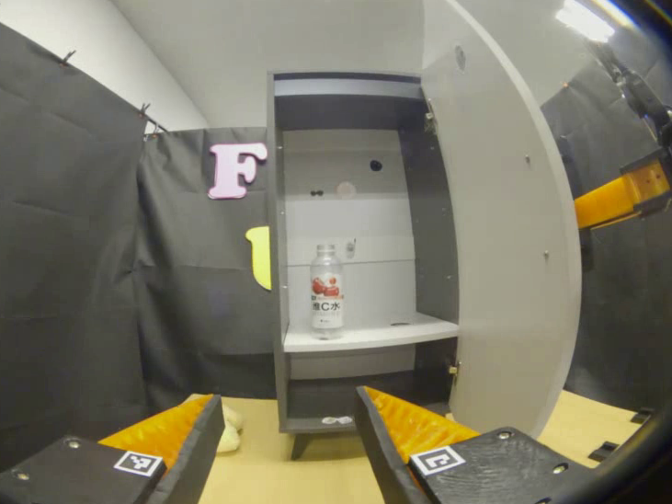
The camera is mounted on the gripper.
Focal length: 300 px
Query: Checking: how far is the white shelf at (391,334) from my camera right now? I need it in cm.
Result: Depth: 58.2 centimetres.
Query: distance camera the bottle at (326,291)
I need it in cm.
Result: Approximately 56.3 centimetres.
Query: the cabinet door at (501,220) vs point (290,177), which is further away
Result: The farther one is point (290,177).
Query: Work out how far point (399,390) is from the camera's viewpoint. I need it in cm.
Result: Somewhere near 65.9 centimetres.
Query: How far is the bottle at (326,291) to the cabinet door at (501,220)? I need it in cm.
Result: They're about 34.9 centimetres apart.
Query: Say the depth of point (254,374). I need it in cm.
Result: The camera is 107.8 centimetres from point (254,374).
